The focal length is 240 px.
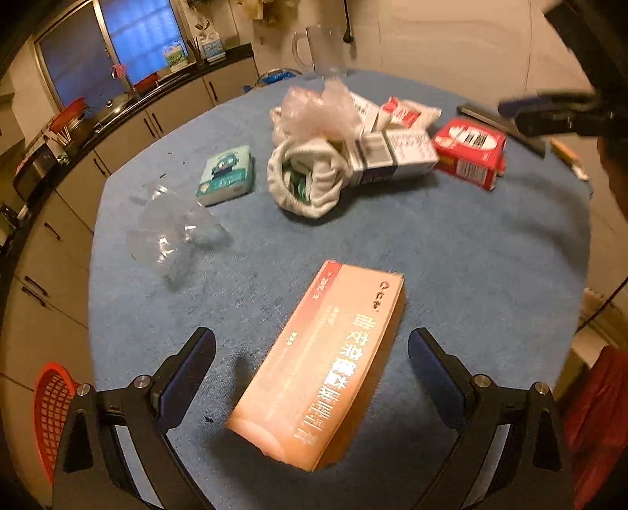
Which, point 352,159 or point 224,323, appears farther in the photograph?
point 352,159

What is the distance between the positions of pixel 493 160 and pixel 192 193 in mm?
323

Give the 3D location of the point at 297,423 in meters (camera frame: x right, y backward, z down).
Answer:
(-0.007, -0.090, 0.073)

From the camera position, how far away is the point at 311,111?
0.151 meters

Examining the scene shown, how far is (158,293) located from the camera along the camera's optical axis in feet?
0.564

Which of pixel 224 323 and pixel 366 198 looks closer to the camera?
pixel 224 323

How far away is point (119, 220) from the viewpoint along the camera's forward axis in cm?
25.6

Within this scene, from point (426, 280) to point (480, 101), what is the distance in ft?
2.002

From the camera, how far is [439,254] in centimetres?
15.3

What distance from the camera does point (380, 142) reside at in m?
0.179

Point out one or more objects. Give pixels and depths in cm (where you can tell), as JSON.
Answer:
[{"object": "teal tissue pack", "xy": [226, 175], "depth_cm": 21.9}, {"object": "orange carton", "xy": [326, 361], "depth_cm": 10.4}, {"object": "blue tablecloth", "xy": [471, 267], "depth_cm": 14.3}, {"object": "crushed clear cup", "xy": [173, 235]}]

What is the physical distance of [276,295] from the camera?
0.155 metres

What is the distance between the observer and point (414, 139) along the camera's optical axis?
17.9 cm

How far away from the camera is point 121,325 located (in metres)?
0.158

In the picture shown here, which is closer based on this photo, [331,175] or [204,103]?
[331,175]

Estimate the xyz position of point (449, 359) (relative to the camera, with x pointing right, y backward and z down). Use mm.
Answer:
(55, -80, 39)

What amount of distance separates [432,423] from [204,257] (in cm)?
19.9

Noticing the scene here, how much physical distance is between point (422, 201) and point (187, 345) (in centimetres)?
19.5
